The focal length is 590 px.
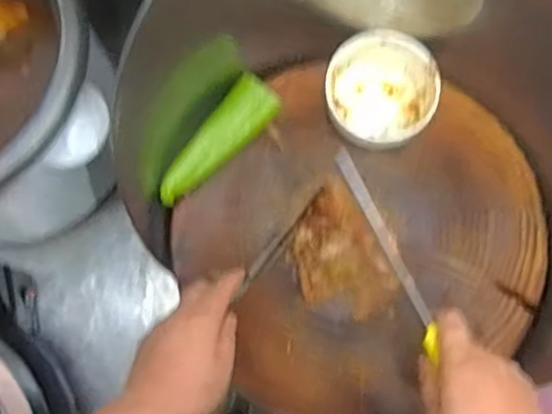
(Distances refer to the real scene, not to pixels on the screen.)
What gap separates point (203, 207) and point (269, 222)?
0.066 m

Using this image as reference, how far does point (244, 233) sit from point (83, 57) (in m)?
0.215

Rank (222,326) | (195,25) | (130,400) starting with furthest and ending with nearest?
(195,25), (222,326), (130,400)

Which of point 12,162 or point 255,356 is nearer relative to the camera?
point 12,162

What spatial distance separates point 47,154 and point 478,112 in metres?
0.412

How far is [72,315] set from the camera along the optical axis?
0.644 metres

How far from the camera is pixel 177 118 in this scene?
22.44 inches

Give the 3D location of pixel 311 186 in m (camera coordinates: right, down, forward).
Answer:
(0.036, -0.021, 0.594)

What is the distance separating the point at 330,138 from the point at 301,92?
0.057 metres

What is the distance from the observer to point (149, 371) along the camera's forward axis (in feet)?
1.463

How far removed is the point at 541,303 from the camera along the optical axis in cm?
56.2

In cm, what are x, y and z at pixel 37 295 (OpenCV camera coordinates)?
(-25.8, 9.5, 64.3)

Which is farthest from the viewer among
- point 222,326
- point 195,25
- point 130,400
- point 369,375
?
point 195,25

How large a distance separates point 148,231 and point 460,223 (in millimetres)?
307

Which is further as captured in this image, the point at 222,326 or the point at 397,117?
the point at 397,117

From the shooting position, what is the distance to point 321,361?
1.802 ft

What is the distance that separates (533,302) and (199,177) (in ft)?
1.135

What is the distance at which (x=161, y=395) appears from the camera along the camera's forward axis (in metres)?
0.440

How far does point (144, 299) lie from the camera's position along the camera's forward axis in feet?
2.127

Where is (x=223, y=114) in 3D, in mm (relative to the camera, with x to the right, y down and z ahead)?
(-52, -90, 575)

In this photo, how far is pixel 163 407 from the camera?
438mm

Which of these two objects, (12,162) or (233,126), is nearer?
(12,162)

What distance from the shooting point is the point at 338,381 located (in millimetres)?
530
